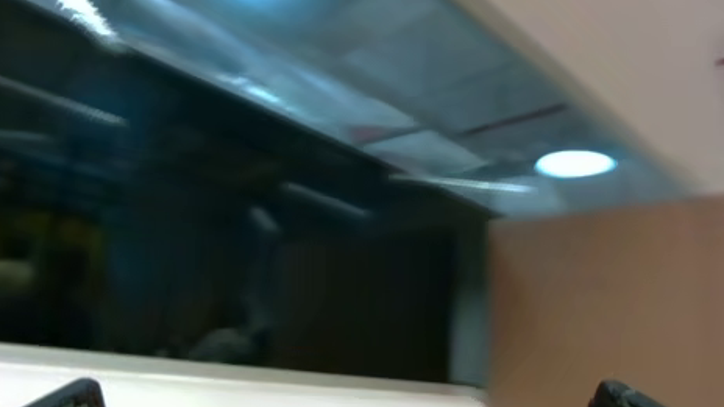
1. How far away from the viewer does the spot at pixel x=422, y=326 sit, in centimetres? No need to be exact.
Looks like 151 centimetres.
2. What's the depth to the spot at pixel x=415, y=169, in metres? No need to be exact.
I'd say 2.75 metres.
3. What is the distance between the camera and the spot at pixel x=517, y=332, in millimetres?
The spot at pixel x=517, y=332 sits about 1126 millimetres away.
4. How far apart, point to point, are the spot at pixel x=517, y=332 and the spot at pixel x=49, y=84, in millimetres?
I'd say 2094 millimetres.
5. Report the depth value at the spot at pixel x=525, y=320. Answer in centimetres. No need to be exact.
Around 112 centimetres.
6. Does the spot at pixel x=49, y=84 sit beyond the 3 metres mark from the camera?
no
